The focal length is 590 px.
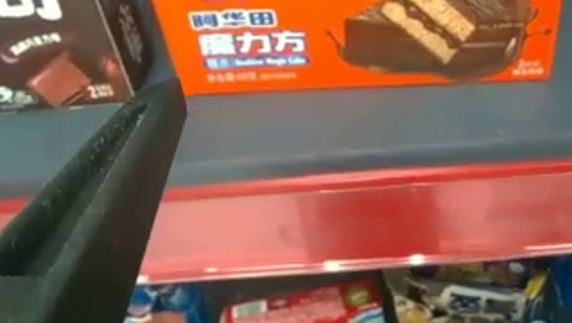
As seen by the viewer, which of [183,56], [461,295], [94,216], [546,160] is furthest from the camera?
[461,295]

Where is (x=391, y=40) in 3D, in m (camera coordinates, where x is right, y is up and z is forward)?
(0.047, 0.054, 0.254)

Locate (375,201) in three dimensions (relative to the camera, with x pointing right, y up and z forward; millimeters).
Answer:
(37, -16, 235)

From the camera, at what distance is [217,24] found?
259 millimetres

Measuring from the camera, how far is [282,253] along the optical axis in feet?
0.81

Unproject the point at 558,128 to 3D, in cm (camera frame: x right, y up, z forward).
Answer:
(11.4, 1.4, 23.2)

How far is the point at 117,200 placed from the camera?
0.10m

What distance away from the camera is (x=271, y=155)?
24.6 centimetres

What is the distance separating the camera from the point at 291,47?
26.3cm

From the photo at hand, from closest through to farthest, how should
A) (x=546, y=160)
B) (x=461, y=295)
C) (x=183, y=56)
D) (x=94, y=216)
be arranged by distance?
(x=94, y=216), (x=546, y=160), (x=183, y=56), (x=461, y=295)

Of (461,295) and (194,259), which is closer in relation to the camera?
(194,259)

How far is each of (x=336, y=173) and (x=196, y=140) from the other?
6.3 cm

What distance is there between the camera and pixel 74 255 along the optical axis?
0.09 meters

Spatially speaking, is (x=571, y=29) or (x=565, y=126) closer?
(x=565, y=126)

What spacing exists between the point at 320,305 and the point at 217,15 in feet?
1.24

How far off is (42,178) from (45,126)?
36mm

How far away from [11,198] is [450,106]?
0.19 m

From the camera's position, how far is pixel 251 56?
0.880 ft

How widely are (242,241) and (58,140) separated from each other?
0.10m

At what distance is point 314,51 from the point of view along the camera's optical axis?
10.35 inches

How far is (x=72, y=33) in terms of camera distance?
0.880ft
